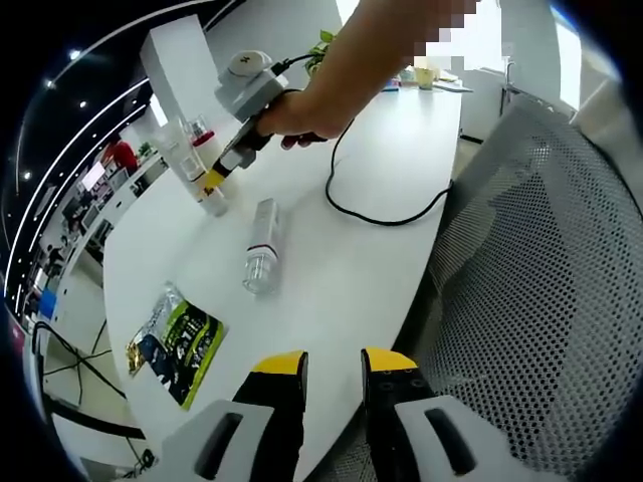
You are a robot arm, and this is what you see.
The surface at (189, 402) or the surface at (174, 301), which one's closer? surface at (189, 402)
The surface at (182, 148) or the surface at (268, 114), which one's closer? surface at (268, 114)
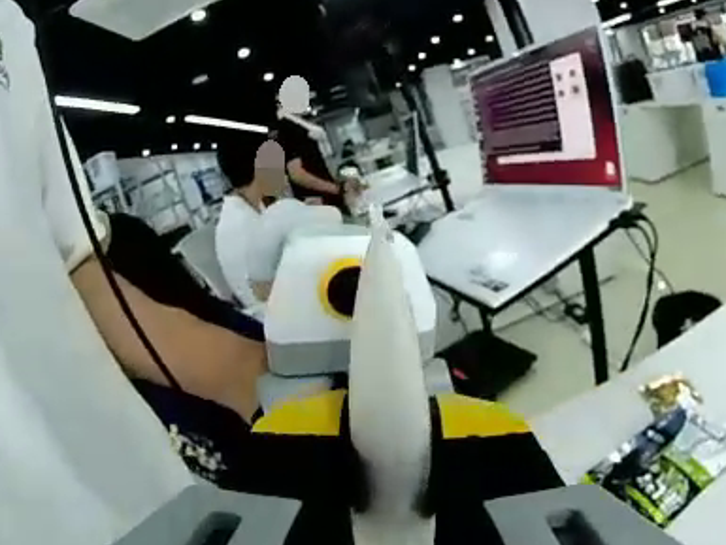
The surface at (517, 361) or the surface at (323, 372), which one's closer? surface at (323, 372)
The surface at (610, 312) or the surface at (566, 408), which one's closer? surface at (566, 408)
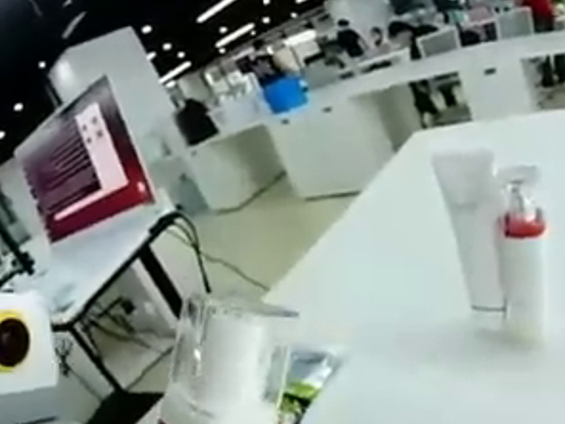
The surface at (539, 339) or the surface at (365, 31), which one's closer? surface at (539, 339)
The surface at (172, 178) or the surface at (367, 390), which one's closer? surface at (367, 390)
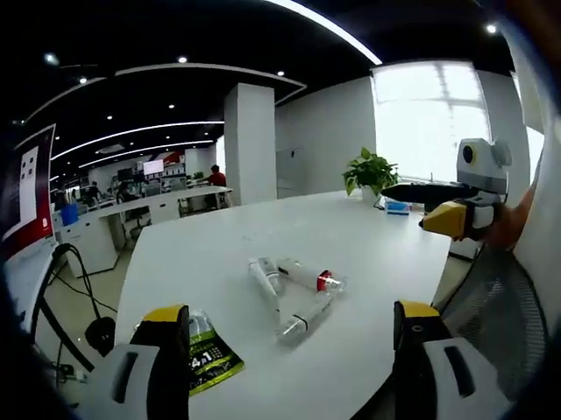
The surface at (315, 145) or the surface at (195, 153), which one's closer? surface at (315, 145)
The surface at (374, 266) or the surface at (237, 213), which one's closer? surface at (374, 266)
